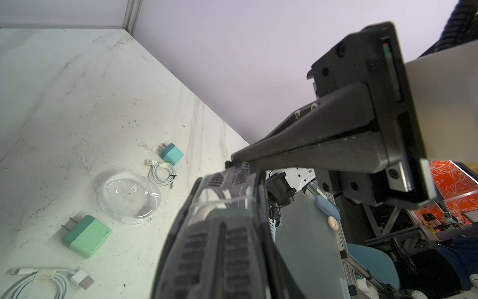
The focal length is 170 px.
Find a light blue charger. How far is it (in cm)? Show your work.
Pixel: (171, 154)
Endpoints: (164, 148), (178, 161)
Size in pixels = sqrt((178 - 164)^2 + (161 - 148)^2) = 19 px
Physical size: about 4.8 cm
Distance from the camera = focal length * physical size / size in pixels = 170 * 4.8 / 19 = 42.9 cm
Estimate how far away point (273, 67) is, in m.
0.639
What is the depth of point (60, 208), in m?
0.268
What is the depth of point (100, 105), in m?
0.405
